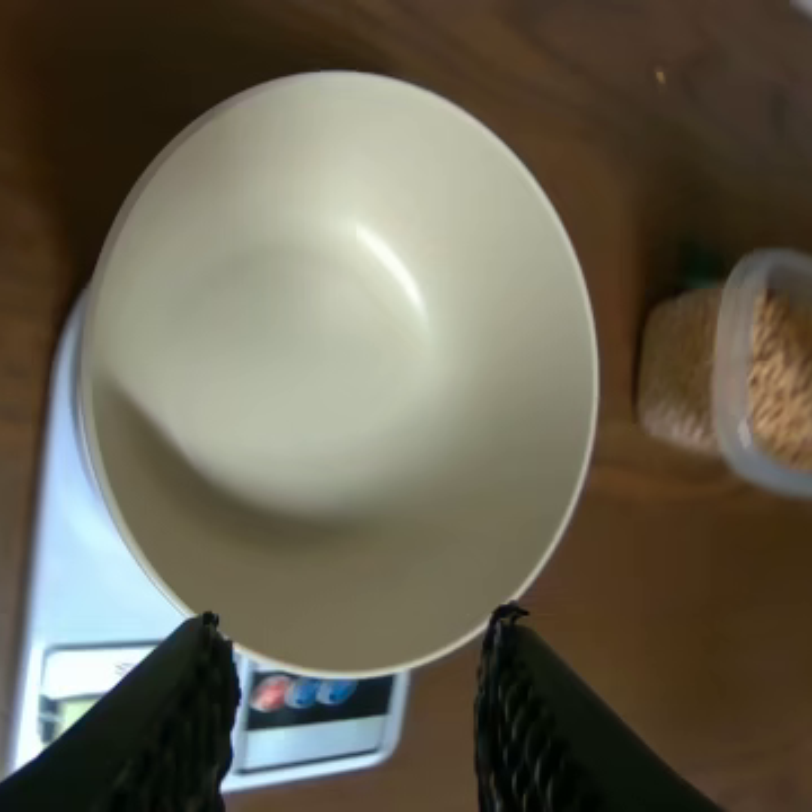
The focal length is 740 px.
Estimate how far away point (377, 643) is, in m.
0.213
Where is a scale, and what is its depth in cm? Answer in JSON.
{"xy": [319, 725], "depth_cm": 29.4}
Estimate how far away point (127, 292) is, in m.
0.222
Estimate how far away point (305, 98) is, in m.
0.204
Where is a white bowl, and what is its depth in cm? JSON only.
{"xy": [339, 339], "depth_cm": 27.2}
